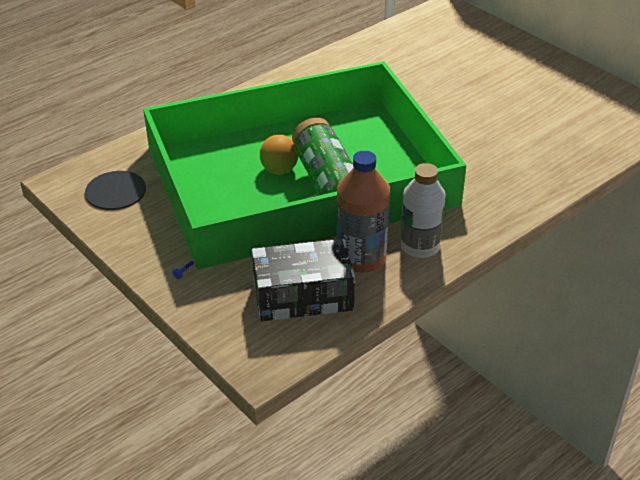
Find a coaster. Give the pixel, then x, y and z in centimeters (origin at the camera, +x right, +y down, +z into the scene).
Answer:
(115, 190), at (-30.5, -7.4, 149.1)

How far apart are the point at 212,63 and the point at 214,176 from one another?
211.5cm

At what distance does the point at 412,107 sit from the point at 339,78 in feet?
0.468

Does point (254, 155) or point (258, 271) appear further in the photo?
point (254, 155)

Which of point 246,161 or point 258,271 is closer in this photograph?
point 258,271

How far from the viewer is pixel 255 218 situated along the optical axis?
1.343 meters

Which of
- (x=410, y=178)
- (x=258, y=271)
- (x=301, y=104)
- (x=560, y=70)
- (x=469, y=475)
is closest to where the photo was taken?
(x=258, y=271)

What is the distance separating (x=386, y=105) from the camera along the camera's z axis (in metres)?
1.649

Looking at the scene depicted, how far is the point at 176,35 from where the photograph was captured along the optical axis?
3.701 metres

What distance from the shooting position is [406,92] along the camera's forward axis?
5.116 ft

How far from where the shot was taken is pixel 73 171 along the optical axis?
5.028 ft

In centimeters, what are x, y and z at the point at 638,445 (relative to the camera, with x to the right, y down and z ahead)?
(73.2, 47.2, 229.7)

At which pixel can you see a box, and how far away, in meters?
(303,279), 1.261 meters

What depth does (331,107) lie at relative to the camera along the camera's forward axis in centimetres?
164.3

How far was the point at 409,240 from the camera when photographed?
1.370 metres

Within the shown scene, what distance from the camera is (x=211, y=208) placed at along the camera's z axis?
1460 millimetres

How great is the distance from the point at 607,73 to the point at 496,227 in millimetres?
480

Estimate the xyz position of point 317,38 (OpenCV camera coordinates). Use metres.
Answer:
(-0.009, -0.742, 3.682)

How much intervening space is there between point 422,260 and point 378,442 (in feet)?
3.364
